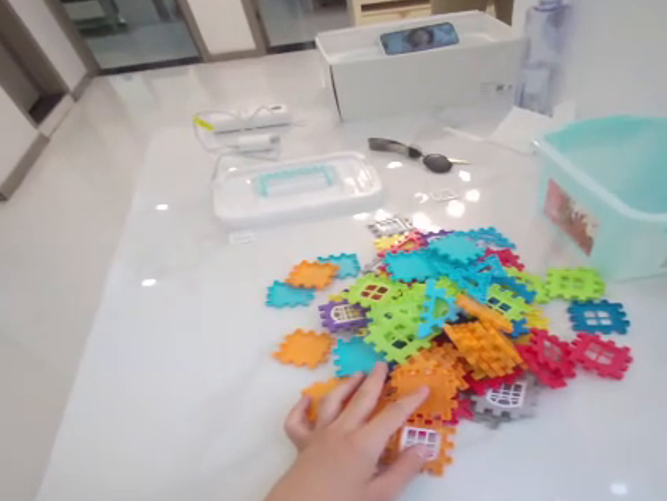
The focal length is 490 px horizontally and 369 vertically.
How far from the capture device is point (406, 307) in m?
0.432

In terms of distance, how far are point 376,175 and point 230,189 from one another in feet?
0.722

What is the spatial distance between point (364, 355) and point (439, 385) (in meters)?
0.078

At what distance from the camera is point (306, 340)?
48.3 centimetres

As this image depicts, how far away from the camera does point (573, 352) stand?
1.321 feet

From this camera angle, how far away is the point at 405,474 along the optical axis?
0.314m

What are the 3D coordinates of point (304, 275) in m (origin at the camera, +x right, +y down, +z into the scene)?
(-0.031, 0.041, 0.570)

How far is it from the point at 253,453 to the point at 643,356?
14.01 inches

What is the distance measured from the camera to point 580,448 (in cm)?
33.1

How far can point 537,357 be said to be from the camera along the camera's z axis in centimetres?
38.3

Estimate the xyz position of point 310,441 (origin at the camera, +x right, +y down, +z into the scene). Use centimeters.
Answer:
(-1.7, 18.8, 34.6)

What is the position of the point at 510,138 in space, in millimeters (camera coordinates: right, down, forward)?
(286, -230, 801)

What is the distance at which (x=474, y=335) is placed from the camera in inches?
14.71

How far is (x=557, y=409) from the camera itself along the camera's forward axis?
36.3 cm

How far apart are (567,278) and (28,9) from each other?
12.897ft

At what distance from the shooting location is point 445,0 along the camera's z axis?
179.7 centimetres
